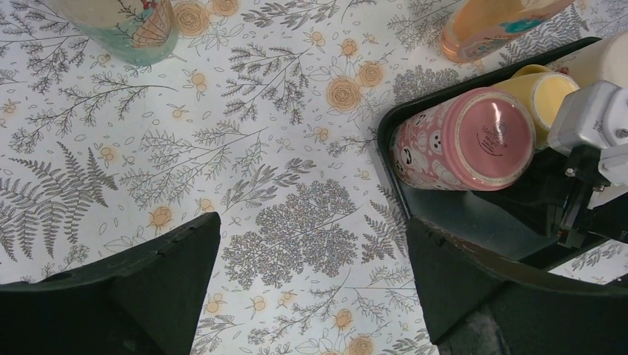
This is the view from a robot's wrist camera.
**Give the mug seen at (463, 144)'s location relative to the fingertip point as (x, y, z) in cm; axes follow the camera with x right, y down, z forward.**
(12.0, -4.8, 10.4)

